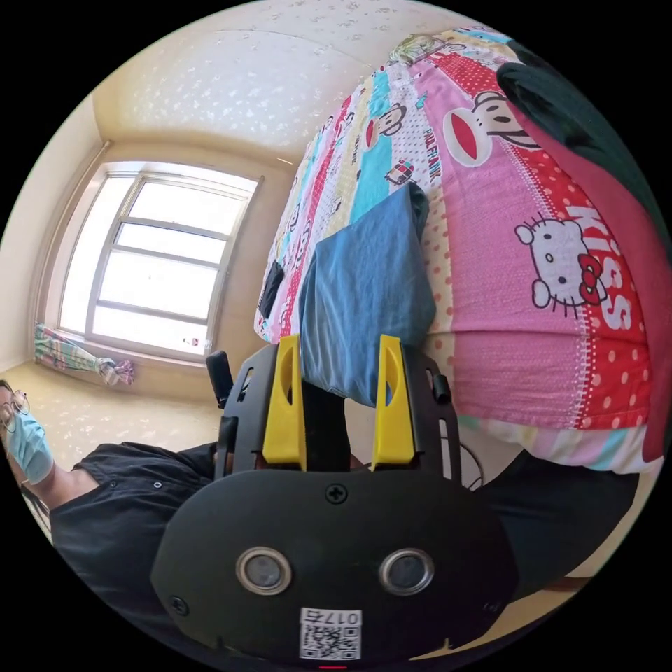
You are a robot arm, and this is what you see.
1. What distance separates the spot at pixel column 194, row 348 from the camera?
It's about 1.36 meters away.
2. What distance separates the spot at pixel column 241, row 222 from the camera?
It's about 1.33 meters away.
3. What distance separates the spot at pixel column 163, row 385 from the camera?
It's about 1.16 meters away.
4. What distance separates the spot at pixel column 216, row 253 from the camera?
It's about 1.43 meters away.
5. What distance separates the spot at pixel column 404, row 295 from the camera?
It's about 0.17 meters away.
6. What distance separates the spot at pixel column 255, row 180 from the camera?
It's about 1.29 meters away.
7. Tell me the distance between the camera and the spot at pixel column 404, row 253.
About 0.17 meters from the camera.
